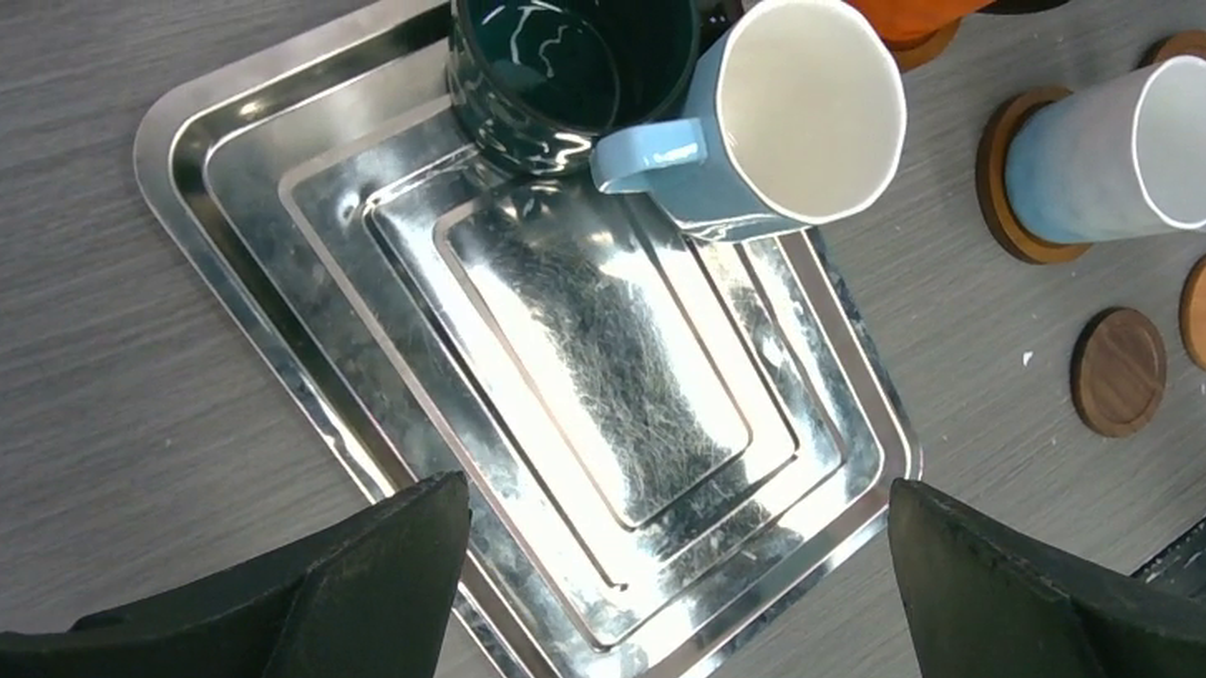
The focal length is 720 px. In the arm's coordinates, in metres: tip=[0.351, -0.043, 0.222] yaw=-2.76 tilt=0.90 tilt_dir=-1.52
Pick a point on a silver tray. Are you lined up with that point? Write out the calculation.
Silver tray: at (500, 332)
Spot straight below the gripper: (519, 426)
Error right in the image ≈ -0.009 m
Error up in the image ≈ 0.045 m
Image right, in the arm's axes = (cos(yaw), sin(yaw)) = (cos(-2.76), sin(-2.76)) = (-0.928, -0.372)
Image up, in the arm's axes = (-sin(yaw), cos(yaw)) = (0.372, -0.928)
Move = error right · image right + error up · image up = -0.009 · (-0.928, -0.372) + 0.045 · (0.372, -0.928) = (0.025, -0.038) m
New position = tip + move = (0.351, -0.043) + (0.025, -0.038) = (0.376, -0.081) m
Length of the move = √(0.025² + (-0.038)²) = 0.045 m
Lined up (within 0.02 m)? 0.045 ≥ 0.02, so no
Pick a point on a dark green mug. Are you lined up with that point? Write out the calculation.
Dark green mug: at (568, 67)
Spot straight below the gripper: (519, 426)
Error right in the image ≈ 0.022 m
Error up in the image ≈ 0.167 m
Image right, in the arm's axes = (cos(yaw), sin(yaw)) = (cos(-2.76), sin(-2.76)) = (-0.928, -0.372)
Image up, in the arm's axes = (-sin(yaw), cos(yaw)) = (0.372, -0.928)
Move = error right · image right + error up · image up = 0.022 · (-0.928, -0.372) + 0.167 · (0.372, -0.928) = (0.042, -0.163) m
New position = tip + move = (0.351, -0.043) + (0.042, -0.163) = (0.393, -0.206) m
Length of the move = √(0.042² + (-0.163)²) = 0.168 m
Lined up (within 0.02 m)? 0.168 ≥ 0.02, so no
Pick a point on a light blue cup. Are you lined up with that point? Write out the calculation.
Light blue cup: at (773, 161)
Spot straight below the gripper: (519, 426)
Error right in the image ≈ 0.096 m
Error up in the image ≈ 0.115 m
Image right, in the arm's axes = (cos(yaw), sin(yaw)) = (cos(-2.76), sin(-2.76)) = (-0.928, -0.372)
Image up, in the arm's axes = (-sin(yaw), cos(yaw)) = (0.372, -0.928)
Move = error right · image right + error up · image up = 0.096 · (-0.928, -0.372) + 0.115 · (0.372, -0.928) = (-0.046, -0.142) m
New position = tip + move = (0.351, -0.043) + (-0.046, -0.142) = (0.305, -0.185) m
Length of the move = √((-0.046)² + (-0.142)²) = 0.149 m
Lined up (within 0.02 m)? 0.149 ≥ 0.02, so no
